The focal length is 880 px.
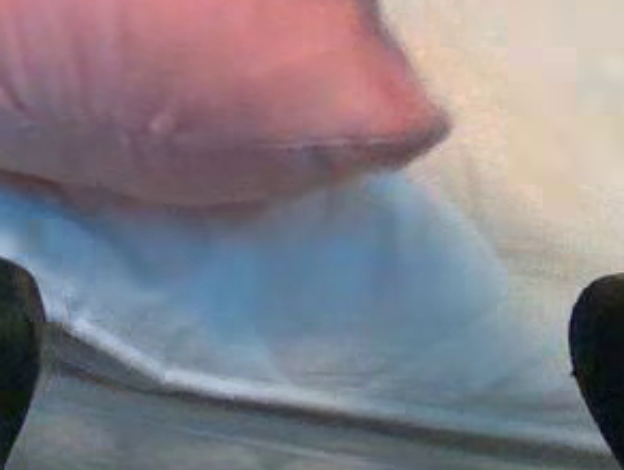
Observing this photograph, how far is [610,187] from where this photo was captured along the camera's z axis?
1.548ft

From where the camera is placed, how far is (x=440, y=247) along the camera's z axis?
0.427 m

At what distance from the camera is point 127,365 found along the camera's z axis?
397 millimetres

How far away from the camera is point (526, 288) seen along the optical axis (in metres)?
0.429

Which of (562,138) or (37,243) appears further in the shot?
(562,138)

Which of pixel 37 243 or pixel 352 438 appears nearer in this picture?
pixel 37 243

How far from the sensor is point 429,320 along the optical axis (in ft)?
1.367

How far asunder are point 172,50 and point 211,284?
0.130 m

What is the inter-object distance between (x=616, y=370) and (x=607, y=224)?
14.72 inches

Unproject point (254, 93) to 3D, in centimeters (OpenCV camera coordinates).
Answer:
(-2.1, -5.1, 31.3)

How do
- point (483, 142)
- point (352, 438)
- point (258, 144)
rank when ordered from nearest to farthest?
1. point (258, 144)
2. point (352, 438)
3. point (483, 142)

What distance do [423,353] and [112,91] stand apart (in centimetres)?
19.3

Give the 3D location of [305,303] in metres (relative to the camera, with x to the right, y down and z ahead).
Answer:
(-0.003, 0.032, 0.409)

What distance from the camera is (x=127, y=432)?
1.396 ft

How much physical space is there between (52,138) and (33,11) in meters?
0.049

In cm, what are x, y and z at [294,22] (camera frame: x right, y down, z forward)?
(-0.6, -7.6, 31.3)

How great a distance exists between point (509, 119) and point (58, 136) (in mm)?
263

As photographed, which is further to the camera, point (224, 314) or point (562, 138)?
point (562, 138)

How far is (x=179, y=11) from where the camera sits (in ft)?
1.008

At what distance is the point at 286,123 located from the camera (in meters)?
0.319

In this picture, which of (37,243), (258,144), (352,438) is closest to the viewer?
(258,144)

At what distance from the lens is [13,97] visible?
1.041 feet

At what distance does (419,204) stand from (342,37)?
138 millimetres
